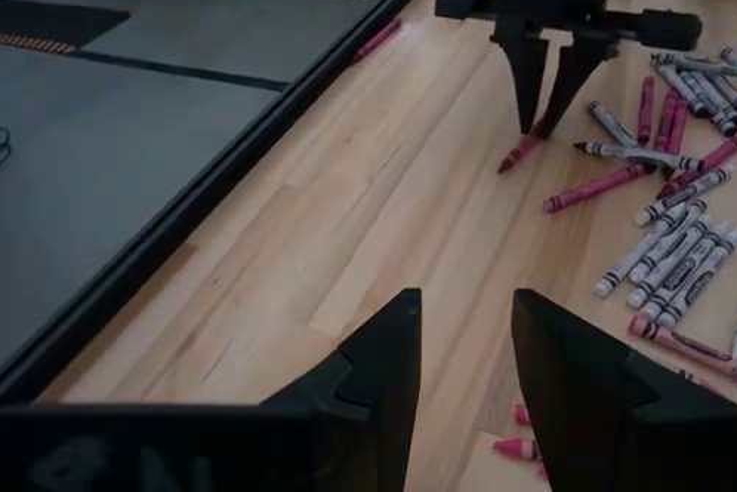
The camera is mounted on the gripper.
Measured along the approach axis, the fingertips are short of the red crayon at pixel 647,105 by 12 inches.
The arm's lateral step to align the jaws with the red crayon at pixel 647,105 is 6 inches right.
The distance separating the pink crayon at pixel 623,175 from the fingertips is 10 inches.
In the camera picture, the vertical way to aim at the red crayon at pixel 647,105 is up.
